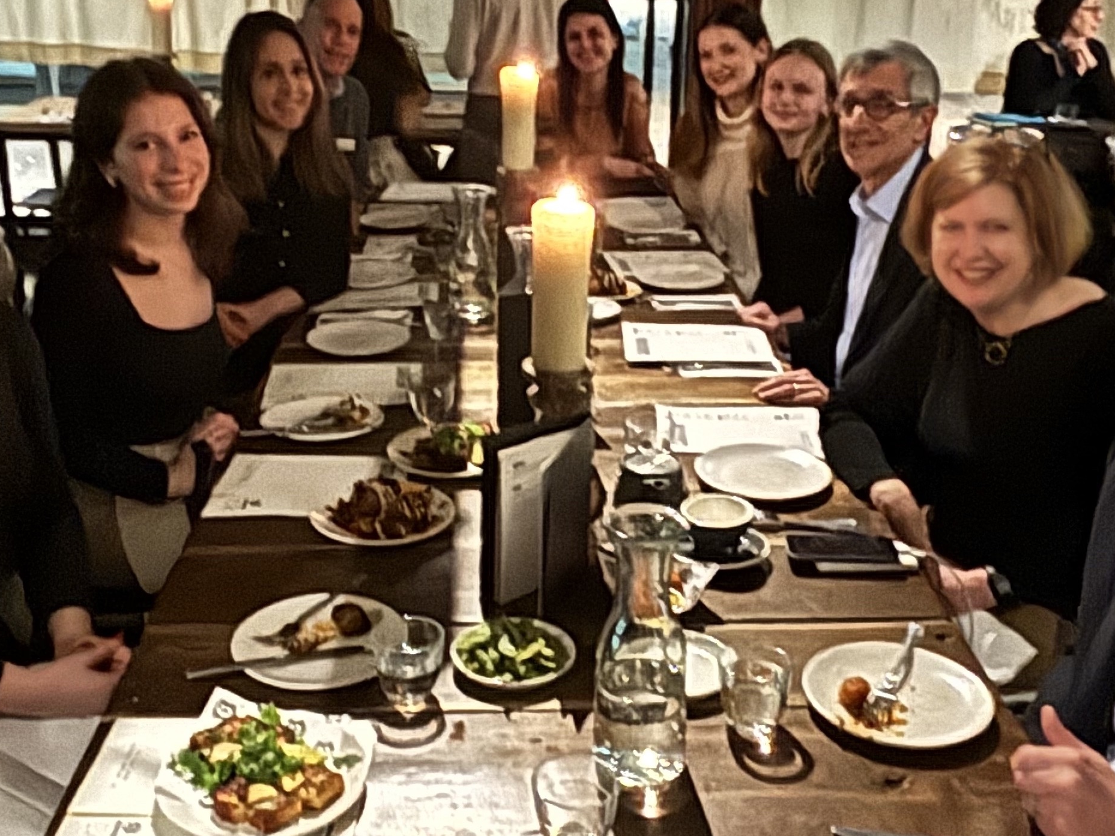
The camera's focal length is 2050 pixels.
Q1. As seen in the photo, which lies farther from the camera: the glass carafe of water at (643, 667) or the lit candle at (561, 281)?
A1. the lit candle

Q2. Checking: how far is the dinner plate with food at (265, 778) from my camera right now?
A2. 1.76 metres

Q3. Report the depth value at the surface at (1009, 221).
A3. 2.66 metres

Q4. How far is the surface at (1040, 427) from where the picture was taken?
A4. 2.70 metres

Q5. does the surface at (962, 476) sit further than 1 metre away from the lens
A5. yes

Q6. does the surface at (262, 670) exceed 1 metre in distance from the camera
A6. yes

